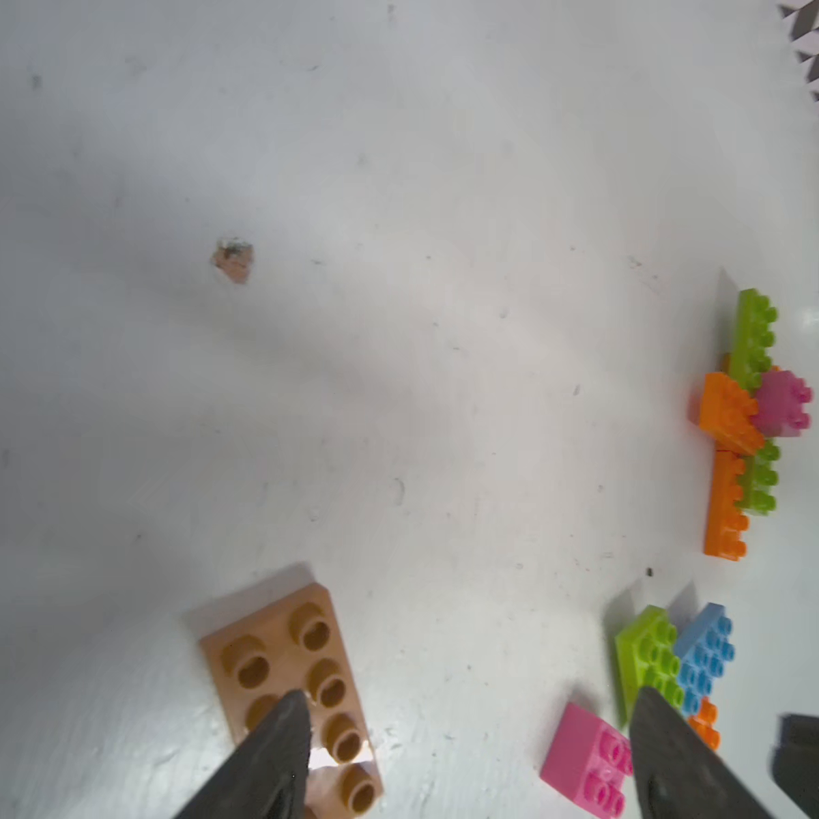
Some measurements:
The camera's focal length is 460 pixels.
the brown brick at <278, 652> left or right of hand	left
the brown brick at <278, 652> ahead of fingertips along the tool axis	2.0cm
